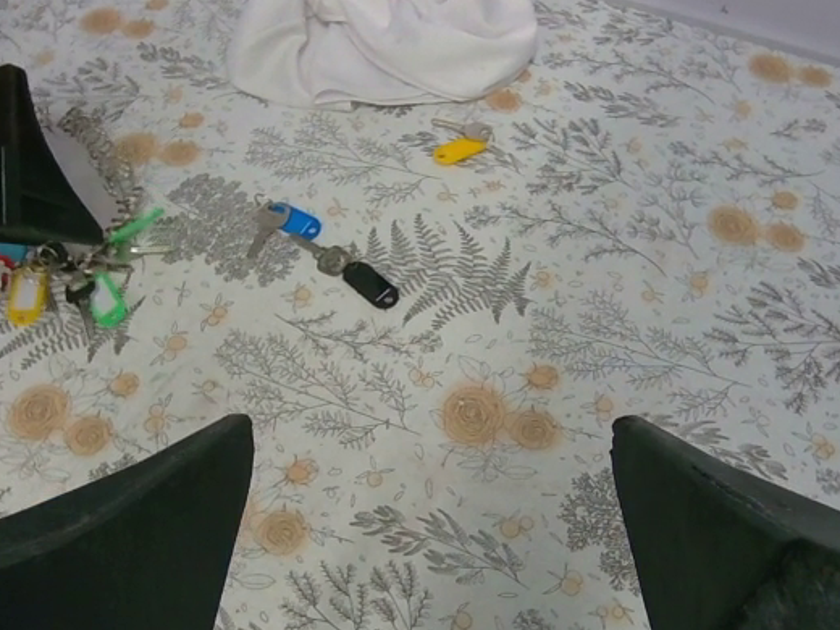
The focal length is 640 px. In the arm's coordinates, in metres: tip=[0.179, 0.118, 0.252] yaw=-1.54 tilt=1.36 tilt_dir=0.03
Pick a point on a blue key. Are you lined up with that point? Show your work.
Blue key: at (304, 225)
Going straight down, the gripper lands at: (435, 583)
Error right in the picture ≈ -0.100 m
Error up in the picture ≈ 0.261 m
Picture right, in the arm's axes = (cos(yaw), sin(yaw)) = (cos(-1.54), sin(-1.54)) = (0.031, -1.000)
Picture up, in the arm's axes = (-sin(yaw), cos(yaw)) = (1.000, 0.031)
Move = error right · picture right + error up · picture up = -0.100 · (0.031, -1.000) + 0.261 · (1.000, 0.031) = (0.258, 0.108) m
New position = tip + move = (0.179, 0.118) + (0.258, 0.108) = (0.437, 0.226) m
Length of the move = √(0.258² + 0.108²) = 0.280 m
Lined up (within 0.02 m)? 0.280 ≥ 0.02, so no
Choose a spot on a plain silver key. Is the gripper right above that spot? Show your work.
Plain silver key: at (272, 220)
Going straight down, the gripper lands at: (435, 583)
Error right in the picture ≈ -0.125 m
Error up in the picture ≈ 0.265 m
Picture right, in the arm's axes = (cos(yaw), sin(yaw)) = (cos(-1.54), sin(-1.54)) = (0.031, -1.000)
Picture up, in the arm's axes = (-sin(yaw), cos(yaw)) = (1.000, 0.031)
Move = error right · picture right + error up · picture up = -0.125 · (0.031, -1.000) + 0.265 · (1.000, 0.031) = (0.261, 0.133) m
New position = tip + move = (0.179, 0.118) + (0.261, 0.133) = (0.440, 0.251) m
Length of the move = √(0.261² + 0.133²) = 0.293 m
Lined up (within 0.02 m)? 0.293 ≥ 0.02, so no
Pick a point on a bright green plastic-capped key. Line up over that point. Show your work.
Bright green plastic-capped key: at (107, 301)
Going straight down, the gripper lands at: (435, 583)
Error right in the picture ≈ -0.234 m
Error up in the picture ≈ 0.190 m
Picture right, in the arm's axes = (cos(yaw), sin(yaw)) = (cos(-1.54), sin(-1.54)) = (0.031, -1.000)
Picture up, in the arm's axes = (-sin(yaw), cos(yaw)) = (1.000, 0.031)
Move = error right · picture right + error up · picture up = -0.234 · (0.031, -1.000) + 0.190 · (1.000, 0.031) = (0.183, 0.240) m
New position = tip + move = (0.179, 0.118) + (0.183, 0.240) = (0.362, 0.358) m
Length of the move = √(0.183² + 0.240²) = 0.302 m
Lined up to begin with (within 0.02 m)? 0.302 ≥ 0.02, so no
